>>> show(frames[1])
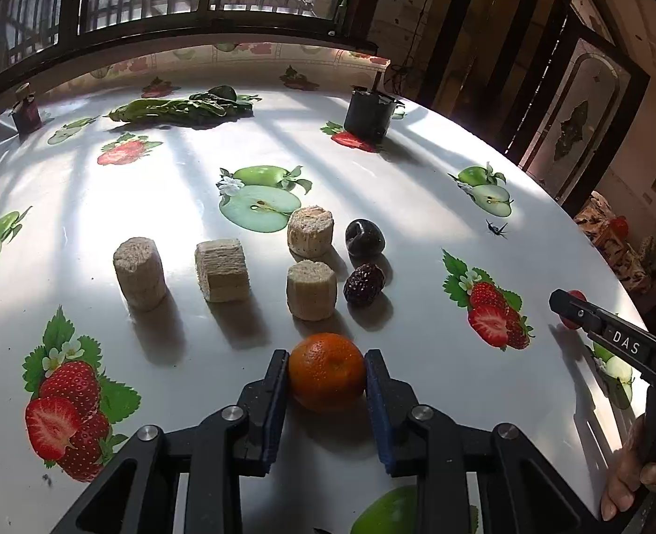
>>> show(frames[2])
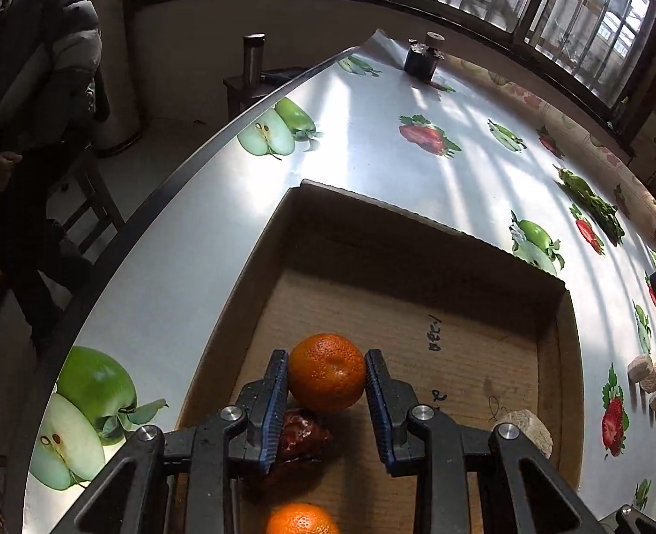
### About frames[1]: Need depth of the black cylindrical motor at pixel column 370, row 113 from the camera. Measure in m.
About 0.315 m.

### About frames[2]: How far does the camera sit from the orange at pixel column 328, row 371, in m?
It's about 0.099 m away.

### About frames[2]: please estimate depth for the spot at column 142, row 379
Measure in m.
0.115 m, roughly.

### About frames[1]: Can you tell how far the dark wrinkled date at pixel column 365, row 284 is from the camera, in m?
Somewhere near 0.152 m.

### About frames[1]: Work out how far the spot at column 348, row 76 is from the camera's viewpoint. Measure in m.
The spot at column 348, row 76 sits about 0.508 m away.

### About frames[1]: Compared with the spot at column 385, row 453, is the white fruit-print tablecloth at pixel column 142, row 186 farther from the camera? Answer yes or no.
yes

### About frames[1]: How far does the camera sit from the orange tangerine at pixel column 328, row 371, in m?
Depth: 0.100 m.

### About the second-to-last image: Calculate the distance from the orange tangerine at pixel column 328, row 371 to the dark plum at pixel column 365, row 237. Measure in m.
That's roughly 0.096 m.

